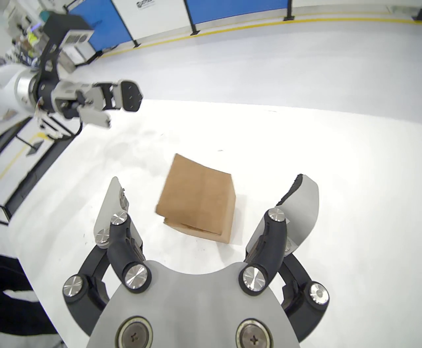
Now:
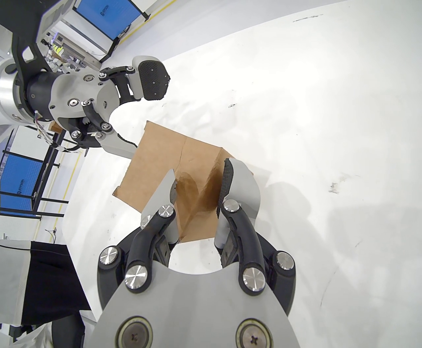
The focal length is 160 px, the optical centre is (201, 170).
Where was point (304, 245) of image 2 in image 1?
hidden
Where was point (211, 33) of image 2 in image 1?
[194, 81]
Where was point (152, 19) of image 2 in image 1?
[140, 49]
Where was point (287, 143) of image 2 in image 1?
[254, 181]
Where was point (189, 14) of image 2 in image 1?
[178, 58]
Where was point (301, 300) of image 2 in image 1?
hidden
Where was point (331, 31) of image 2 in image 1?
[283, 123]
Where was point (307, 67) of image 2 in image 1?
[268, 140]
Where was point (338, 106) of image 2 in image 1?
[282, 166]
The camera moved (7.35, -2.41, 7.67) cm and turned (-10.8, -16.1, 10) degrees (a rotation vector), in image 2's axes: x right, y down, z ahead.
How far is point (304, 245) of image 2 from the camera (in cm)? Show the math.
Same point in image 1: hidden, so can't triangulate
Estimated depth ~ 13.3 cm
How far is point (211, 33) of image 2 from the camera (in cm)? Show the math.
Same point in image 1: (194, 81)
Lens distortion: too large to triangulate
Estimated depth ~ 136.8 cm
